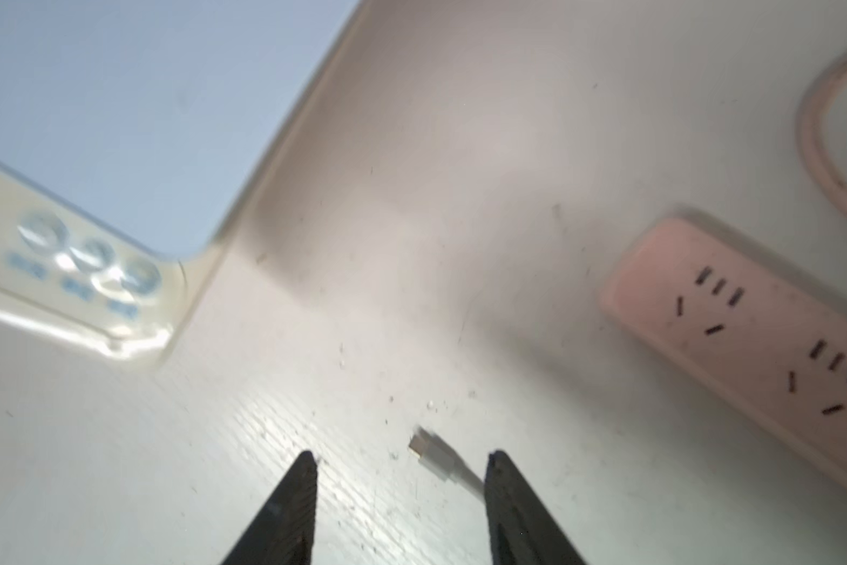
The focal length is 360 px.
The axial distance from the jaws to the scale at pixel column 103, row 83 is 63 mm.
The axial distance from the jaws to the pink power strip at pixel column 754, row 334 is 50 mm.
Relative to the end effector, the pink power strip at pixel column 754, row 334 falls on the right.
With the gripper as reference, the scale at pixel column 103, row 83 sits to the left.
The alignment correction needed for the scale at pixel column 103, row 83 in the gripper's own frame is 95 mm left and 84 mm up.
